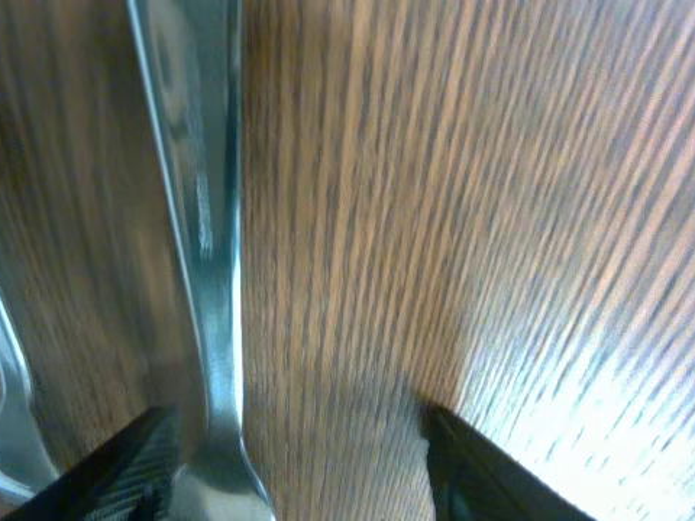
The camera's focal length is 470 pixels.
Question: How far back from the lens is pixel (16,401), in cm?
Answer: approx. 10.8 centimeters

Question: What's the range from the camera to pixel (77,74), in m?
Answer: approx. 0.065 meters

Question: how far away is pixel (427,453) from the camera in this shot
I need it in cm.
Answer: approx. 9.8 centimeters

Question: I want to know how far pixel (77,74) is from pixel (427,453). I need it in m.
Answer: approx. 0.093 meters

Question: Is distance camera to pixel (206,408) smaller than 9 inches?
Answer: yes

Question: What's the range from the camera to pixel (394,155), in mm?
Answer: approx. 67 millimeters

